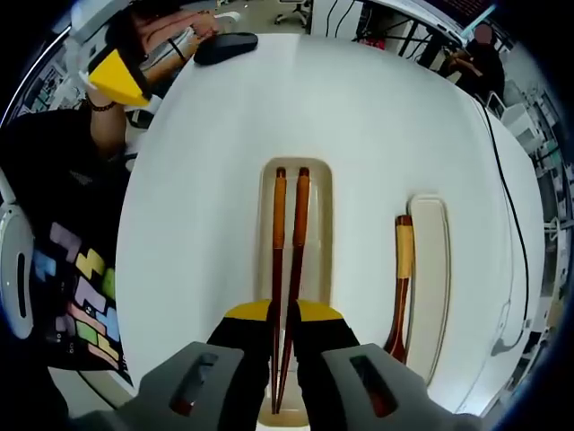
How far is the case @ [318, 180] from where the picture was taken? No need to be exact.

15 cm.

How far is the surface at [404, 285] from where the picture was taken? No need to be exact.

13 cm.

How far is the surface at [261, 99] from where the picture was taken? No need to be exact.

17 cm.

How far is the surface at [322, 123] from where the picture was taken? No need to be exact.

17 cm.

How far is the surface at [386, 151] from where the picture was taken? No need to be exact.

16 cm.

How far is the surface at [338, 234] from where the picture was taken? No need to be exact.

14 cm.

